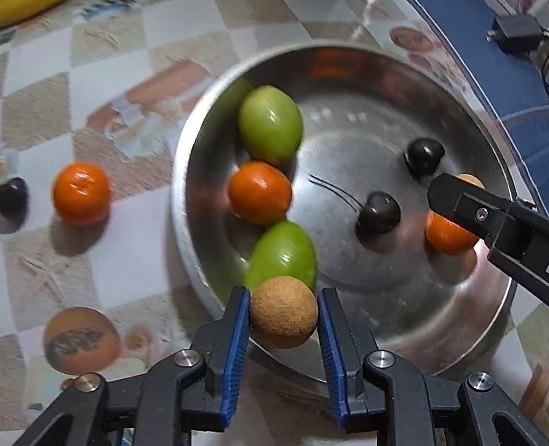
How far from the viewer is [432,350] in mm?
176

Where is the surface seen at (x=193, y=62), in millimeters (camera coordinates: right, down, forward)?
(-62, -121, 224)

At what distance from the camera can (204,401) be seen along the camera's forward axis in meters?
0.07

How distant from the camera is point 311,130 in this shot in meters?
0.22

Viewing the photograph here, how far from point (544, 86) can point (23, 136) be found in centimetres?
59.6

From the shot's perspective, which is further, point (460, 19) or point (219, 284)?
point (460, 19)

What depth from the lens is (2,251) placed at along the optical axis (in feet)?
0.54

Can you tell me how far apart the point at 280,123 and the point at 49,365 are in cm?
20.2

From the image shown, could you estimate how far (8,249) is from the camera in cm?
16.6

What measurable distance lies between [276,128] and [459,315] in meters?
0.17

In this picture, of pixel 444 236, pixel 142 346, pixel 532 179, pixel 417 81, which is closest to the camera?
pixel 142 346

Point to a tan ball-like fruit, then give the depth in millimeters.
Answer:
[283, 311], 103 millimeters

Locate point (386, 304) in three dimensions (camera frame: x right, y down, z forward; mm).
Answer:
(70, 52, 196)

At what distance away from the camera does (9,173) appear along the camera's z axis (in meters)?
0.18

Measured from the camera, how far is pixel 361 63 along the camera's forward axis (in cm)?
22.0

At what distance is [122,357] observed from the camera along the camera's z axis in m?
0.16

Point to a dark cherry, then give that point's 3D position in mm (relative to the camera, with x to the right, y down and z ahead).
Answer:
[10, 196], at (-165, -14, 157)

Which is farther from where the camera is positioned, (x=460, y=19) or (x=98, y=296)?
(x=460, y=19)

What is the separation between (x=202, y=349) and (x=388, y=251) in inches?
6.16
